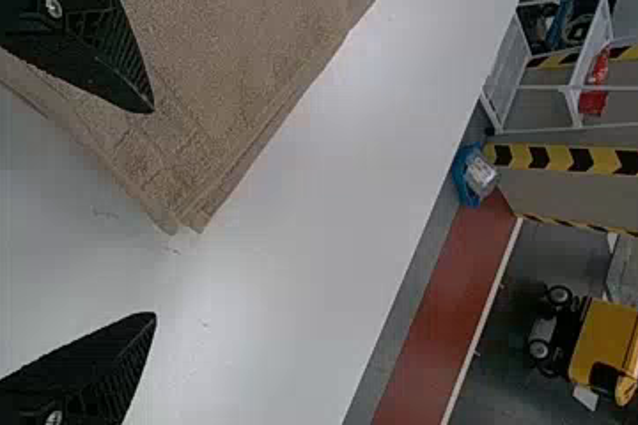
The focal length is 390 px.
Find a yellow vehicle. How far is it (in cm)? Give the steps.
Pixel: (589, 342)
Endpoints: (576, 383), (603, 301)
Size in pixels = √((603 − 576)² + (383 − 301)²) = 86 px
Physical size ≈ 72.3 cm
Distance from the camera = focal length × physical size / size in pixels = 390 × 72.3 / 86 = 327.9 cm
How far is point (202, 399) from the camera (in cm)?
29.2
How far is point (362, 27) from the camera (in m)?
0.352
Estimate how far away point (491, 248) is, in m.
2.586
